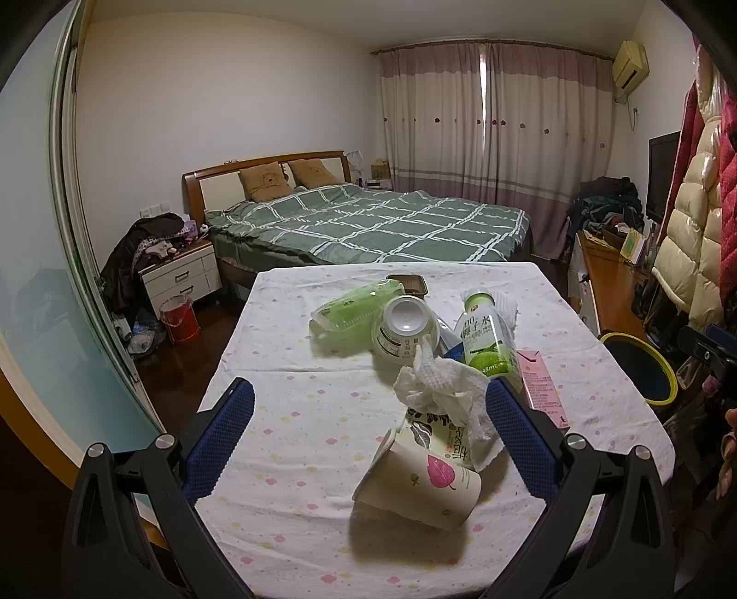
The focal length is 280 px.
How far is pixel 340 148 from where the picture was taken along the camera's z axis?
3048 mm

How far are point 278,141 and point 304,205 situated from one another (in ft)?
2.939

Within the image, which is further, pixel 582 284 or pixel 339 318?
pixel 582 284

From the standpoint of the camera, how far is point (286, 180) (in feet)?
8.254

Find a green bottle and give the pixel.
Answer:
(486,337)

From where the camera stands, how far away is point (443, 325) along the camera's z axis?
1.286 feet

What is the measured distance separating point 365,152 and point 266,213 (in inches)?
82.90

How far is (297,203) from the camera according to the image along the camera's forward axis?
7.143 feet

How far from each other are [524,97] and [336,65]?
2.221m

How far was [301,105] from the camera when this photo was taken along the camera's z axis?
2.423 m

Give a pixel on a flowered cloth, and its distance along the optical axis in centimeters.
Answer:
[286, 433], 27.6 centimeters

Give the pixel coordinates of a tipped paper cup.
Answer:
(422, 479)

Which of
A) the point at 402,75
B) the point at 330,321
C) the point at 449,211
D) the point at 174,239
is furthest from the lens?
the point at 402,75

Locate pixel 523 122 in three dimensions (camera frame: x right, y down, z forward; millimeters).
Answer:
(1718, -1974, 2261)

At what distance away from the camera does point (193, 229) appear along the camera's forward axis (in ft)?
5.959

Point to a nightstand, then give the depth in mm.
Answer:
(182, 272), 1658 mm

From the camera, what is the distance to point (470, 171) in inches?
113.95

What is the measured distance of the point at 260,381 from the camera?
1.135 feet

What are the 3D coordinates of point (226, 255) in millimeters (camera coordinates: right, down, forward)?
(-975, -331, 1789)

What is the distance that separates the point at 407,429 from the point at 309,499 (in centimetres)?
11.5

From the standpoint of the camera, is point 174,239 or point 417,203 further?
point 417,203

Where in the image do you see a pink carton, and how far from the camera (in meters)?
(544, 387), 0.250 meters

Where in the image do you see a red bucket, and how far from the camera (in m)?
(179, 318), 1.529 m
